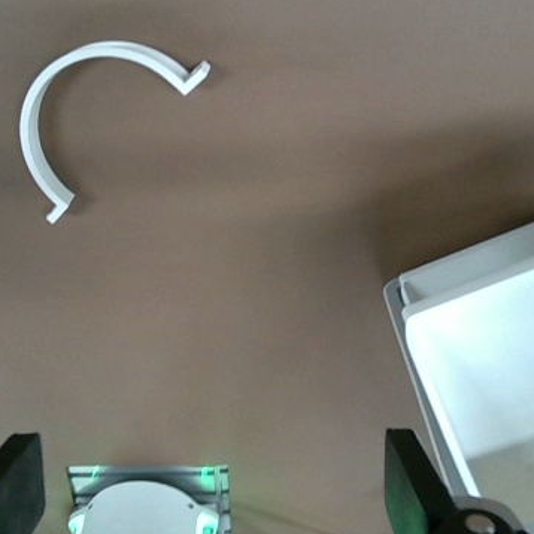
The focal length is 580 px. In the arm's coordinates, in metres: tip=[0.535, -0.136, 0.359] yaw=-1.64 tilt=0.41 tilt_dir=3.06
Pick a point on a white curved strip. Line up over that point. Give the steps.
White curved strip: pixel (145, 55)
Spot straight below the gripper: (241, 91)
Offset right in the picture: about -0.074 m
Offset up in the picture: about 0.036 m
Picture right, in the arm's axes = (cos(yaw), sin(yaw)) = (cos(-1.64), sin(-1.64)) = (-0.069, -0.998)
Picture up, in the arm's axes = (-sin(yaw), cos(yaw)) = (0.998, -0.069)
Move = offset right * picture right + offset up * picture up = -0.074 * (-0.069, -0.998) + 0.036 * (0.998, -0.069) = (0.041, 0.071) m
New position = tip + move = (0.535, -0.136) + (0.041, 0.071) = (0.576, -0.065) m
Distance to move = sqrt(0.041^2 + 0.071^2) = 0.082 m
Lined up to begin with (within 0.02 m)? 0.082 >= 0.02, so no
